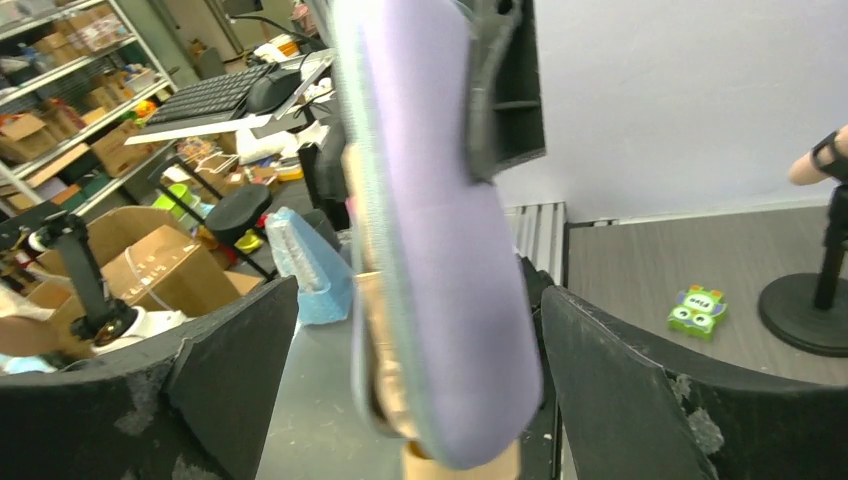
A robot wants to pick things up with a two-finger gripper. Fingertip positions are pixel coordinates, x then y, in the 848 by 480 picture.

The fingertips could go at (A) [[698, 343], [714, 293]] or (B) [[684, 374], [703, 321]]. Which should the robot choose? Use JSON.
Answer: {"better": "A", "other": "finger_hits_object"}

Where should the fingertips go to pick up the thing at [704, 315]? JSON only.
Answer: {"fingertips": [[668, 305], [731, 324]]}

